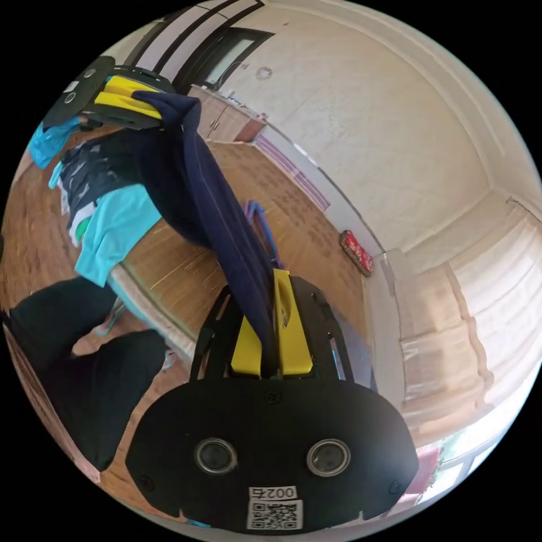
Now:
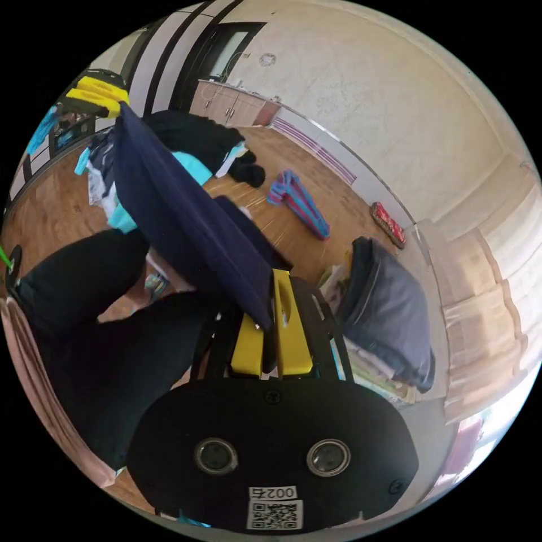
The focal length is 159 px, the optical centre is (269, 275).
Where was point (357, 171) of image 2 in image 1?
[331, 198]
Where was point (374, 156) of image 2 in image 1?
[350, 184]
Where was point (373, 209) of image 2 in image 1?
[342, 237]
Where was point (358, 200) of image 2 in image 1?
[328, 228]
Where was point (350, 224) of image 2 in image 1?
[314, 255]
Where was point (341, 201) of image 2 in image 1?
[309, 231]
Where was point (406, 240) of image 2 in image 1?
[373, 269]
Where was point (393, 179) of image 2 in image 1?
[367, 208]
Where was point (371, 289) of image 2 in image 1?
hidden
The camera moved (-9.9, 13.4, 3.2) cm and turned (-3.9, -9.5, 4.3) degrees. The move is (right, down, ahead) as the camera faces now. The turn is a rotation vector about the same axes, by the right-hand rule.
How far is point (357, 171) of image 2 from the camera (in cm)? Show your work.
Same point in image 1: (331, 198)
Lens distortion: too large to triangulate
Depth ≈ 165.5 cm
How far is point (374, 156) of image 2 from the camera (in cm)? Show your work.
Same point in image 1: (350, 184)
Lens distortion: too large to triangulate
Depth ≈ 141.9 cm
